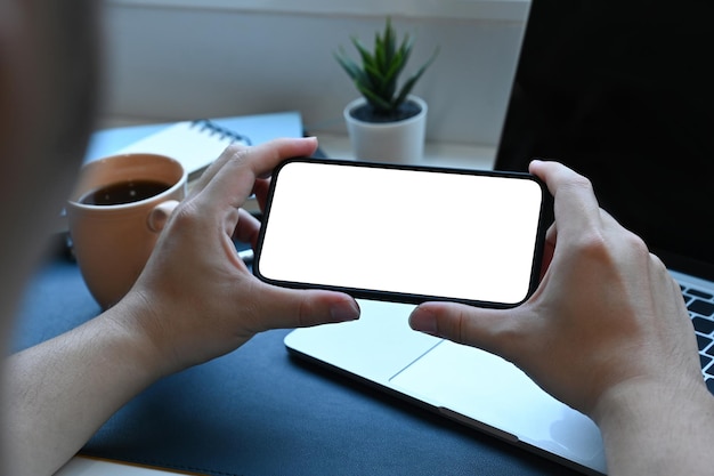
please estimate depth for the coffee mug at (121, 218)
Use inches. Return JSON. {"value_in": 26.8}
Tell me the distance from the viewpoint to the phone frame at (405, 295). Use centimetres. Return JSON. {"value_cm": 60.8}
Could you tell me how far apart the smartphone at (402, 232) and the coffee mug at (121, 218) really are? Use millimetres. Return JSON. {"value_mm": 177}
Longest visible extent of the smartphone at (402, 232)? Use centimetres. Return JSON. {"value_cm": 16.0}
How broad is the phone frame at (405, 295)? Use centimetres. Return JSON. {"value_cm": 7.5}
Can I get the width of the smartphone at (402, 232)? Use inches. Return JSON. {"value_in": 3.0}
